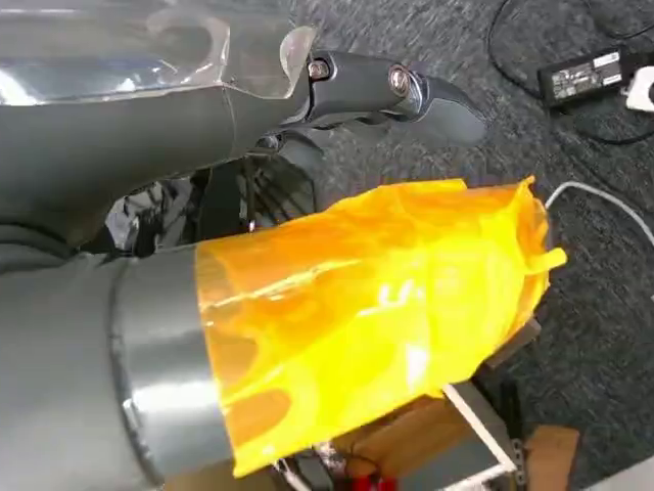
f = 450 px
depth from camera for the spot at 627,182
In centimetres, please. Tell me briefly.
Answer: The spot at 627,182 lies at roughly 54.5 centimetres from the camera.
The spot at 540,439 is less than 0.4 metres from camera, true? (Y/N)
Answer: N
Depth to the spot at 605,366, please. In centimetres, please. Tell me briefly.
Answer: In this image, the depth of the spot at 605,366 is roughly 62.0 centimetres.
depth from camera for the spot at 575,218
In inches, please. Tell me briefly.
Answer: The spot at 575,218 sits 22.5 inches from the camera.
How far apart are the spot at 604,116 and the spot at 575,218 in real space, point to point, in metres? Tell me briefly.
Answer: Going straight from the spot at 604,116 to the spot at 575,218 covers 0.135 metres.
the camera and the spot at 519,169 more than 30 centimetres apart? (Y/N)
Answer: Y
